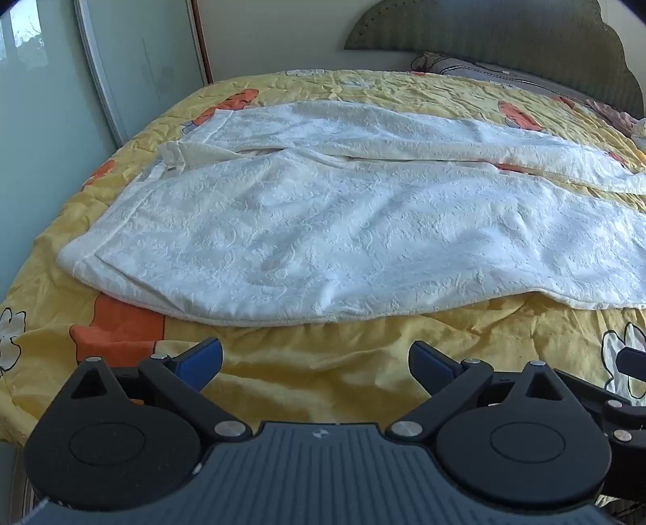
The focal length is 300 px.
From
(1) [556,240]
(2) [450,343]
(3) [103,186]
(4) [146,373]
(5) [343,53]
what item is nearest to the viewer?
(4) [146,373]

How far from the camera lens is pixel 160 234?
253mm

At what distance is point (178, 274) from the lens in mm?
211

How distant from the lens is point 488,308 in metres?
0.180

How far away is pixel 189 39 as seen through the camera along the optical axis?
1061 millimetres

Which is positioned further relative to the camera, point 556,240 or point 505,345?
point 556,240

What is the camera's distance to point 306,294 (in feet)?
0.613

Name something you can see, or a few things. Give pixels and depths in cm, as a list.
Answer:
- pants [323, 227]: 24.0 cm
- bed [323, 371]: 16.4 cm

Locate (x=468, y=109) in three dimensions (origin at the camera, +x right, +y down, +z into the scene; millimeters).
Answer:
(288, -310, 466)

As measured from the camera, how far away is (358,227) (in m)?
0.245

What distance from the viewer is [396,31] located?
106.4 cm

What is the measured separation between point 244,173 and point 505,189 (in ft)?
0.913

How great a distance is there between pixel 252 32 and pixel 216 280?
1550 mm

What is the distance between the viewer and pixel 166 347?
16.7cm

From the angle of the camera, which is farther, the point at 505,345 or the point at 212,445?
the point at 505,345

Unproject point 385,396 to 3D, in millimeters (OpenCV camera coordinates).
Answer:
(36, 69, 152)

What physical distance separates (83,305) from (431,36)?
162.5 centimetres

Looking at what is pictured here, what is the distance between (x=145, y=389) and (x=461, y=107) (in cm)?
61.5
